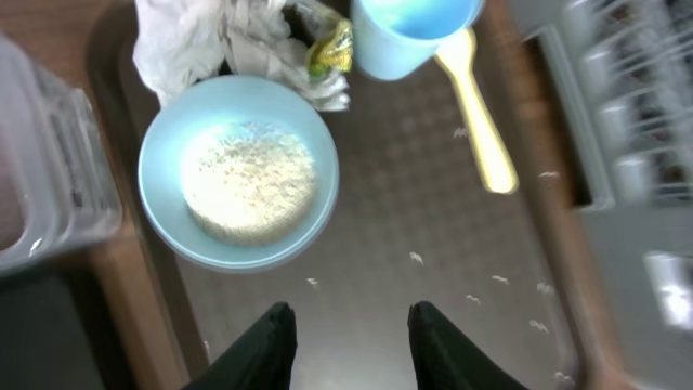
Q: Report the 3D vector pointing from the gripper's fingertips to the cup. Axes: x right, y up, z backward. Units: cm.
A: [4.7, 13.8, -12.3]
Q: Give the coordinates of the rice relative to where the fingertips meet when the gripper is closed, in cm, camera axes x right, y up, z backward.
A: [-7.0, 4.6, -15.8]
